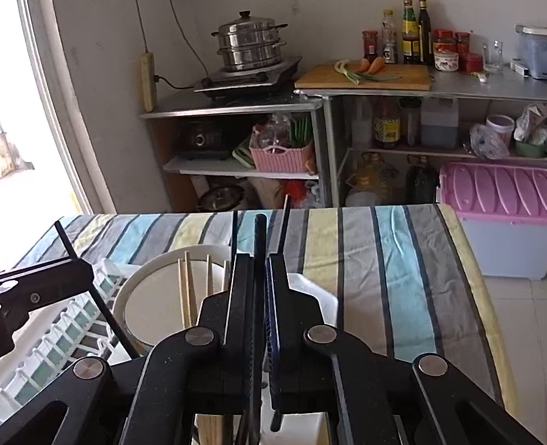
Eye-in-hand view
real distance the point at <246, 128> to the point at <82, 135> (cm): 64.2
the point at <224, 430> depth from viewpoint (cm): 23.0
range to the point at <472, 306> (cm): 34.4
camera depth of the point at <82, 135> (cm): 110.7
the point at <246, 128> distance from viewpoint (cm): 139.3
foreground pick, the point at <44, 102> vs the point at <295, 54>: point at <44, 102>
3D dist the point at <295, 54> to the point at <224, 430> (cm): 148.2
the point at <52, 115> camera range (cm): 103.8
